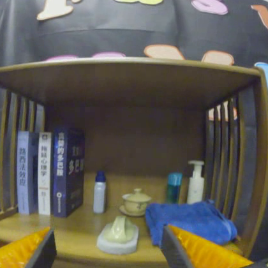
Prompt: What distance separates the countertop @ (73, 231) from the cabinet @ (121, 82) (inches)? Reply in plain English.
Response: The real-world distance between the countertop @ (73, 231) and the cabinet @ (121, 82) is approximately 16.5 inches.

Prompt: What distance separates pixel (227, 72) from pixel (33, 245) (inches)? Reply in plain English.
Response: The real-world distance between pixel (227, 72) and pixel (33, 245) is approximately 16.9 inches.

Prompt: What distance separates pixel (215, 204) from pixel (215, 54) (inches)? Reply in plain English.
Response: The real-world distance between pixel (215, 204) and pixel (215, 54) is approximately 26.7 inches.

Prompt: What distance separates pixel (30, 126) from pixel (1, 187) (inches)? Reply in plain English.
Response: The real-world distance between pixel (30, 126) and pixel (1, 187) is approximately 9.8 inches.

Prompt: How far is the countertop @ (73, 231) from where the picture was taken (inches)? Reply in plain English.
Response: Seen from the camera, the countertop @ (73, 231) lies at a depth of 16.5 inches.

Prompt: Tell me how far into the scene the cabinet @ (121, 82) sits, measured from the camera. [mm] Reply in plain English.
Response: The distance between the lens and the cabinet @ (121, 82) is 480 millimeters.

